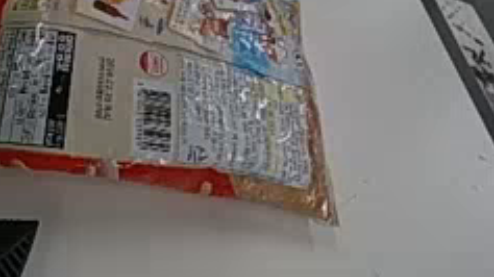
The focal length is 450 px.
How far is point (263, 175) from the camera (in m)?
0.24
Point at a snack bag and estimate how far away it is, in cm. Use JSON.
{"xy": [126, 76], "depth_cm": 21.9}
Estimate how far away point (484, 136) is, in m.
0.44
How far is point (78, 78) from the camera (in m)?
0.21
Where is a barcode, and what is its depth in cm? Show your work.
Position in the image: (153, 121)
Opposite edges: (153, 86), (153, 157)
Apparent size = 157 - 86 = 71 px
Actual size ≈ 3.5 cm
Distance from the camera = focal length * actual size / apparent size = 450 * 3.5 / 71 = 22.2 cm
